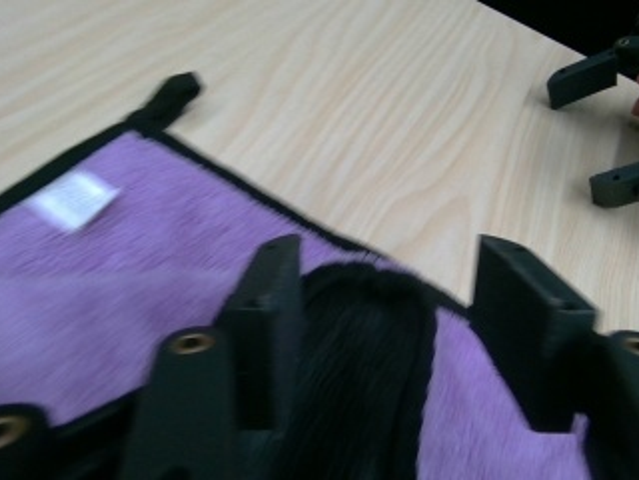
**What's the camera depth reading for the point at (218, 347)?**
~6.7 cm

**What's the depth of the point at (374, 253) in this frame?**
~18.2 cm

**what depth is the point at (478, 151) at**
~23.6 cm

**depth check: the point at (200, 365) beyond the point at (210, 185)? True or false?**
false

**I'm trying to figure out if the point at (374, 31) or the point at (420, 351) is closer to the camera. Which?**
the point at (420, 351)

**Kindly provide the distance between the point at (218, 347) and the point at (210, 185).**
~12.7 cm

